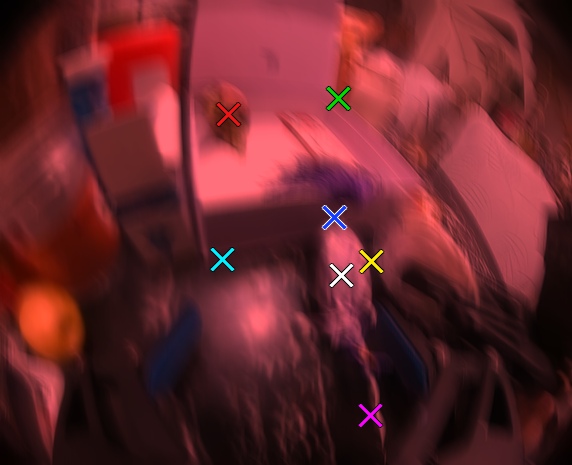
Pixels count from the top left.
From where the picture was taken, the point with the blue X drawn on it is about 17.5 centimeters away.
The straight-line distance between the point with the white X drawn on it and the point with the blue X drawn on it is 6.2 centimeters.
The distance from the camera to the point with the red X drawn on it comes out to 21.4 centimeters.
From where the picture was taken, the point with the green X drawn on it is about 31.5 centimeters away.
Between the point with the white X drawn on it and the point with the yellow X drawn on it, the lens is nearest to the point with the white X drawn on it.
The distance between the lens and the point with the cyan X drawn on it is 16.4 centimeters.
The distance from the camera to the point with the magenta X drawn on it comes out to 11.7 centimeters.
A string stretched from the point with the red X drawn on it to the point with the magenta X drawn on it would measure 31.7 centimeters.
